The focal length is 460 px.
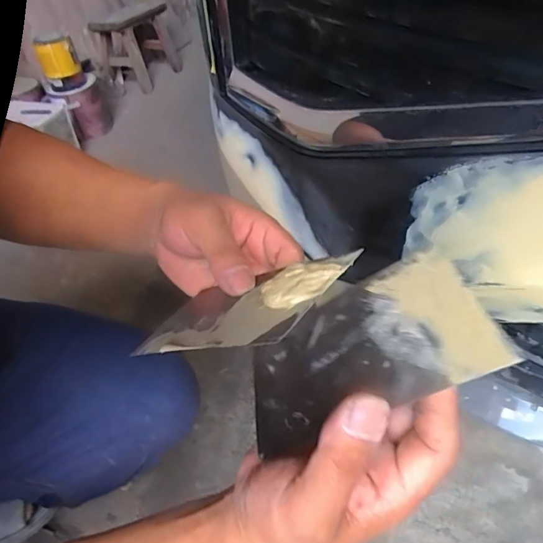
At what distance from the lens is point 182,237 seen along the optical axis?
0.968 ft

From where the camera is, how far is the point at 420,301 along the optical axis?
0.728 ft

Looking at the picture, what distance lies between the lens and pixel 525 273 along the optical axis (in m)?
0.25

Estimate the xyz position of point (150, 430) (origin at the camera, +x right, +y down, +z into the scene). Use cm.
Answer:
(-10.7, 14.1, 40.6)

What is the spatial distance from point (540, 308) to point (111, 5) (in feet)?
7.01

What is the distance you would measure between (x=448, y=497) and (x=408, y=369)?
0.50 m

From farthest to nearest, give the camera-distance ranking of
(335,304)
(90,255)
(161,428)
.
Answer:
(90,255) → (161,428) → (335,304)

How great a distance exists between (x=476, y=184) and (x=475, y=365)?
5.22 inches

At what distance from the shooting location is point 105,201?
1.167 ft

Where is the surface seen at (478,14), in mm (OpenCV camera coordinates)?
(111, -138, 246)

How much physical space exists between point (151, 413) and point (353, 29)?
0.35 metres

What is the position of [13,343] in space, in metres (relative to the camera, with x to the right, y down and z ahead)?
(-0.225, 0.063, 0.401)

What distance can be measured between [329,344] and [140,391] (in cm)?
23.2

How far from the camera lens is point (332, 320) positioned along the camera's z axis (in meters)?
0.25

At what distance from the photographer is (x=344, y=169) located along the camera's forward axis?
0.36 metres

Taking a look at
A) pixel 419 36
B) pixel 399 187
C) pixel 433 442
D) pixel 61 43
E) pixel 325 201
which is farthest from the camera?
pixel 61 43

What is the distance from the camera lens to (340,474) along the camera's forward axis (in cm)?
18.9

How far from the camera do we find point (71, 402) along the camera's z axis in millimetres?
392

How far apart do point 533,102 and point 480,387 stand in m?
0.21

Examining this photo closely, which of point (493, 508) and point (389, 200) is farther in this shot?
point (493, 508)

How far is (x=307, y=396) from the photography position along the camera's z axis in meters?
0.24

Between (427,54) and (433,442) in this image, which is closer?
(433,442)

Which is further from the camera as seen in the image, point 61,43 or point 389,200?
point 61,43
